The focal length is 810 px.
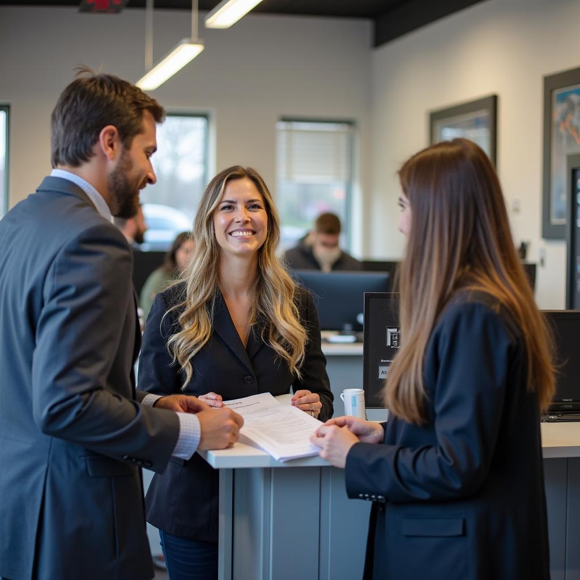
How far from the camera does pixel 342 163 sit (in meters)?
8.89

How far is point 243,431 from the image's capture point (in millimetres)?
1878

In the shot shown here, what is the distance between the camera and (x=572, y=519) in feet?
7.13

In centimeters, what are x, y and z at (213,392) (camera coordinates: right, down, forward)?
(-21, 27, 216)

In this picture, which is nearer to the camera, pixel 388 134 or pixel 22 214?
pixel 22 214

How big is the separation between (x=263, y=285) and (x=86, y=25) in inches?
254

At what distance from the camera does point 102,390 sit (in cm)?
143

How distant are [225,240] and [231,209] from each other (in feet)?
0.33

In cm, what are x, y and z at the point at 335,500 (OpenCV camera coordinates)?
(11, 51, 195)

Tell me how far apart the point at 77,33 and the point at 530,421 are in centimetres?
751

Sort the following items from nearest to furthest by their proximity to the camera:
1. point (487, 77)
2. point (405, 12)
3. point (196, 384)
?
1. point (196, 384)
2. point (487, 77)
3. point (405, 12)

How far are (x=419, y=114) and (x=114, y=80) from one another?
6309 millimetres

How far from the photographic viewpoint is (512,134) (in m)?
6.12

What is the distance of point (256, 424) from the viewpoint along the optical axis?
1.94m

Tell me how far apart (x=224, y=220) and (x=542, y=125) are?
401 cm

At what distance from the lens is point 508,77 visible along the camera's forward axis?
6148 millimetres

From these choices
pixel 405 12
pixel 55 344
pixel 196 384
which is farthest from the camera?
pixel 405 12

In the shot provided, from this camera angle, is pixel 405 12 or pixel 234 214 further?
pixel 405 12

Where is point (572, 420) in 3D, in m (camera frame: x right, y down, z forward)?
(0.83, 0.39, 2.39)

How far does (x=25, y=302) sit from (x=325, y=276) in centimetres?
321

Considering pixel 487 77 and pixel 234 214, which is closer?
pixel 234 214

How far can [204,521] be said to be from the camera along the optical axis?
205 centimetres

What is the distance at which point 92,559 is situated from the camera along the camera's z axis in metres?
1.50
